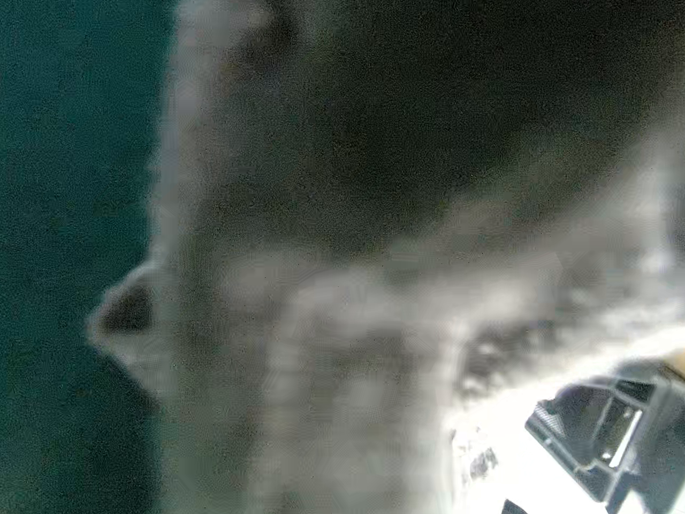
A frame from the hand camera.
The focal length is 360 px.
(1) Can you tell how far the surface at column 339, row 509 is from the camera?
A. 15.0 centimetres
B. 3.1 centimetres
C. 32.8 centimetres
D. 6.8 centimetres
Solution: D
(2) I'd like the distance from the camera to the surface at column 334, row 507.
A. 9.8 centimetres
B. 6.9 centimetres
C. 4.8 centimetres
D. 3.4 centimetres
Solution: B
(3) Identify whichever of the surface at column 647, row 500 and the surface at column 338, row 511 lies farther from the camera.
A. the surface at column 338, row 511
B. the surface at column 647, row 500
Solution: B
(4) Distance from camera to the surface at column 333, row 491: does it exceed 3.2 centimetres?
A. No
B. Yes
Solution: B
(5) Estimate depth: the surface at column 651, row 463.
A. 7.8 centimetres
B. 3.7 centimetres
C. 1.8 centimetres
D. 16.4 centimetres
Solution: D
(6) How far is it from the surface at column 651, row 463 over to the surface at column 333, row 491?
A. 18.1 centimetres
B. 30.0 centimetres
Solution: A
